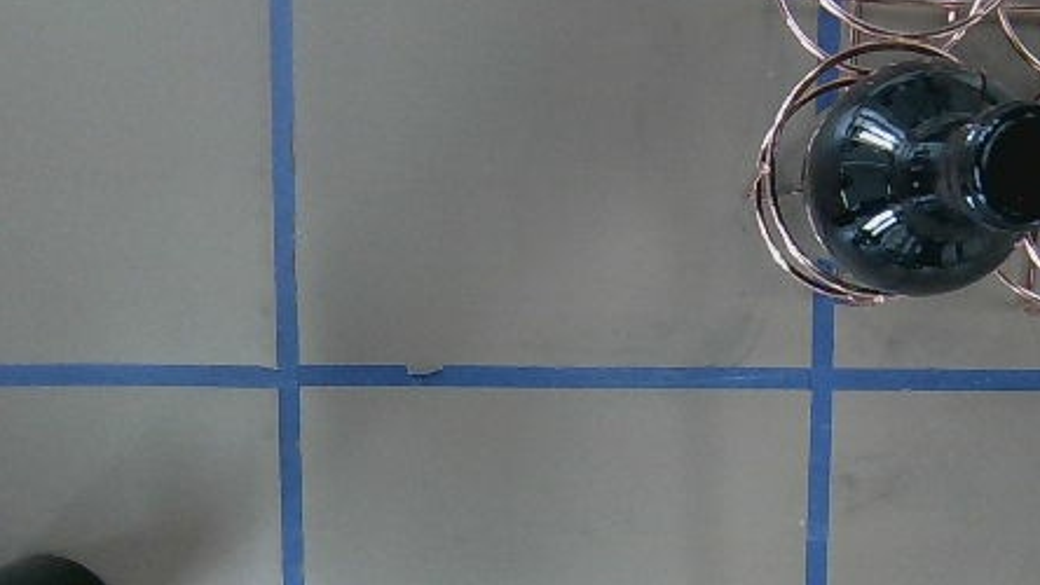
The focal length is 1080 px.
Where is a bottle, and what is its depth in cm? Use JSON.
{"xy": [931, 169], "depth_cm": 29.1}
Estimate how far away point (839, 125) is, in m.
0.335
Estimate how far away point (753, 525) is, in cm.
50.0
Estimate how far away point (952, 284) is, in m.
0.333
